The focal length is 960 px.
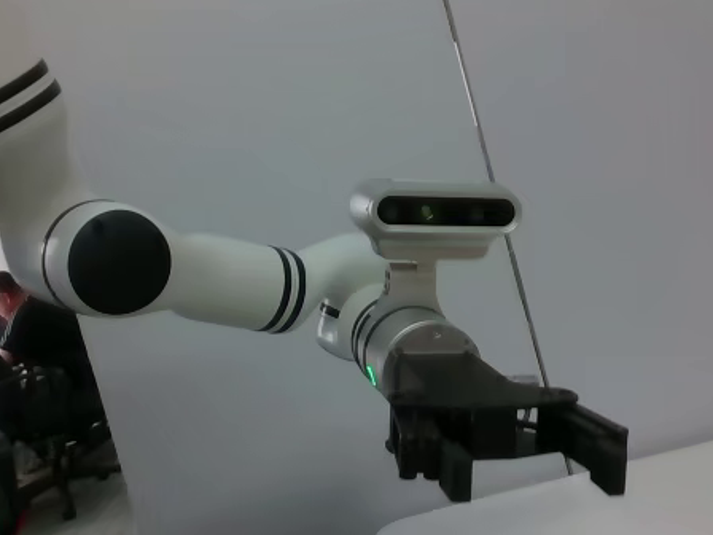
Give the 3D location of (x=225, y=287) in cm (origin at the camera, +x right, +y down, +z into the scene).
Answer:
(-8.2, 1.3, 60.3)

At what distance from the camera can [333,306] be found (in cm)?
66.0

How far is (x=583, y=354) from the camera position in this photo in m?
0.89

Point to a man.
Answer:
(31, 325)

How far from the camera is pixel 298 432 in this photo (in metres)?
0.90

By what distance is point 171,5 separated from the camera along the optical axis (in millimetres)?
859

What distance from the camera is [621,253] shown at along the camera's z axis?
877mm

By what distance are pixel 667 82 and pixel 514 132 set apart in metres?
0.14

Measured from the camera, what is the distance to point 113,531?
9.954 ft

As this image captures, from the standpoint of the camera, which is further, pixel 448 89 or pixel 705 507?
pixel 448 89

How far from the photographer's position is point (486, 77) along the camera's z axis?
866 mm

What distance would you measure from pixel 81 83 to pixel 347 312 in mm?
384

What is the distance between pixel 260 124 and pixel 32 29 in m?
0.22

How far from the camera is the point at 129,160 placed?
2.861 ft

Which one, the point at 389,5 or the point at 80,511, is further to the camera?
the point at 80,511

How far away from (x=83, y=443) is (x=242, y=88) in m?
3.04

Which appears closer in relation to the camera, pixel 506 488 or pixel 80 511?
pixel 506 488

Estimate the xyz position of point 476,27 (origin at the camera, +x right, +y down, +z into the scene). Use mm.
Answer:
(107, -214, 862)
